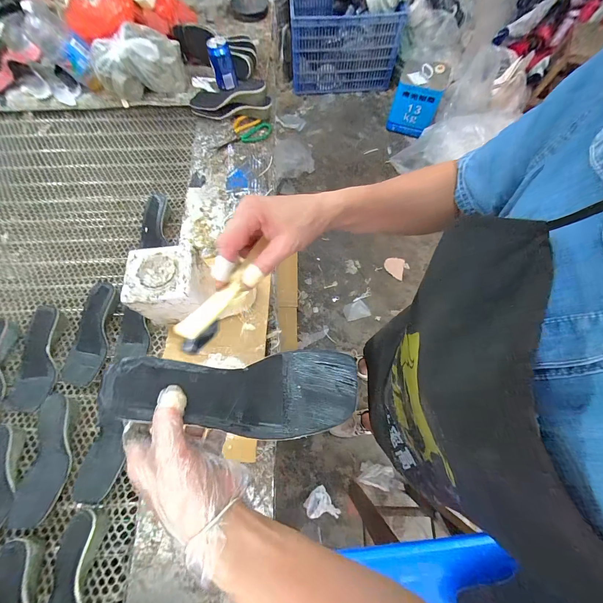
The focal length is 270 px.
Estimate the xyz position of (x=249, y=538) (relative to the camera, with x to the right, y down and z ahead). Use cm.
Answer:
(-3.7, 16.8, 19.4)

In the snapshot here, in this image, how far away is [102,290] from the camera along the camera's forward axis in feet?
2.020

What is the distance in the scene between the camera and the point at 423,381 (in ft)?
0.821

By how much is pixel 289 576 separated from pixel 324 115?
2.177 meters

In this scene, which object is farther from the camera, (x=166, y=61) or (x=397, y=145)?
(x=397, y=145)

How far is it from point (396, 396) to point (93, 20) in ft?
4.057

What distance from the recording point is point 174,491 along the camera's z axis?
0.188 metres

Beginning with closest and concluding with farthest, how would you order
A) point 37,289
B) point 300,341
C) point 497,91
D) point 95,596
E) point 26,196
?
point 95,596 → point 37,289 → point 26,196 → point 300,341 → point 497,91

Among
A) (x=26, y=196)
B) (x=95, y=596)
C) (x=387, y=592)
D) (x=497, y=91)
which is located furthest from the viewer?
(x=497, y=91)

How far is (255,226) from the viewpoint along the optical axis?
0.840 feet

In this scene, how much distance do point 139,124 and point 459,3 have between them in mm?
1871

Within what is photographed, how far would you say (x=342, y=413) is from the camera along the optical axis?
9.96 inches

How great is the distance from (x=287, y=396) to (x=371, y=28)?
2169mm

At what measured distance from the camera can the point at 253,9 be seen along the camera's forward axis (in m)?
0.970

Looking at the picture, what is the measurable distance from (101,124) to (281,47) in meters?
1.216

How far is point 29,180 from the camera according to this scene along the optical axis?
30.74 inches

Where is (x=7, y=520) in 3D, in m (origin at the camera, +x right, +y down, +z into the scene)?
(-0.526, 0.392, 0.490)

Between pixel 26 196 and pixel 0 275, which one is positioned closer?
pixel 0 275

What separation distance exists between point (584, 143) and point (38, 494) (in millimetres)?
878

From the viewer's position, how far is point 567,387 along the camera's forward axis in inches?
6.00

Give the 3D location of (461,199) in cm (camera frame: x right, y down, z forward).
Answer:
(18.3, -11.7, 31.3)

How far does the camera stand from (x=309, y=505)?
43.30 inches

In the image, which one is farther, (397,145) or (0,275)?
(397,145)
